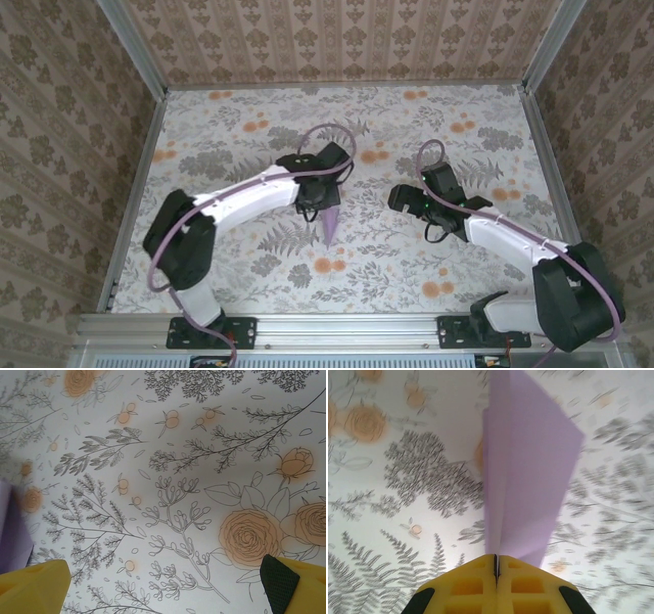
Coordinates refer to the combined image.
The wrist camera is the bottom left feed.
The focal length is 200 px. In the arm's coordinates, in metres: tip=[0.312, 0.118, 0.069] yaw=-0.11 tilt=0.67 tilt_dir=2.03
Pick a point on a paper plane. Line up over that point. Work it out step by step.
Paper plane: pixel (11, 532)
Spot straight below the gripper: (197, 547)
Gap right in the image ≈ -0.219 m
Gap up in the image ≈ 0.007 m
Image right, in the arm's axes = (cos(yaw), sin(yaw)) = (cos(-0.11), sin(-0.11)) = (0.994, -0.110)
Image up, in the arm's axes = (-sin(yaw), cos(yaw)) = (0.110, 0.994)
Move = gap right * image right + gap up * image up = -0.219 * (0.994, -0.110) + 0.007 * (0.110, 0.994) = (-0.217, 0.031) m
Goal = tip + move = (0.312, 0.118) + (-0.217, 0.031) = (0.095, 0.149) m
Distance to move = sqrt((-0.217)^2 + 0.031^2) = 0.219 m
Lined up before moving (within 0.02 m)? 0.219 >= 0.02, so no
